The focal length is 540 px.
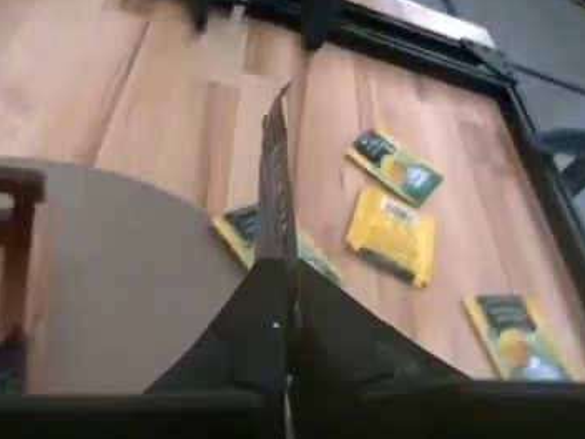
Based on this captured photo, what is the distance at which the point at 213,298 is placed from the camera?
1.043ft

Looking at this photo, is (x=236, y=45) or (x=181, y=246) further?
(x=236, y=45)

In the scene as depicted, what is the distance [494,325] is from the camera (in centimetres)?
39.3

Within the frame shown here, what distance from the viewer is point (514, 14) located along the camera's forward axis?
3.430 m

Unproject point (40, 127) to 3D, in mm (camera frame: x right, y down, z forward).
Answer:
(-172, -63, 348)

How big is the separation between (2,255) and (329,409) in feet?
0.832

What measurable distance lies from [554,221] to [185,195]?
0.333 m

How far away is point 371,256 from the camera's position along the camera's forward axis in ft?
1.285

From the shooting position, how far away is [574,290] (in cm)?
45.9

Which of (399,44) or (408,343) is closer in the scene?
(408,343)

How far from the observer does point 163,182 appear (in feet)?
1.185

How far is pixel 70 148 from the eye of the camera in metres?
0.347

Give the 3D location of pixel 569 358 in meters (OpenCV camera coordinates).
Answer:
(0.193, 0.097, 0.408)

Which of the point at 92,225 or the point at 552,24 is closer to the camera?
the point at 92,225

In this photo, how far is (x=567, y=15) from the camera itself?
3787 millimetres

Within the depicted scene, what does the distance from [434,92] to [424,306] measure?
0.946 feet

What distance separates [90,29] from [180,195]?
0.623 feet
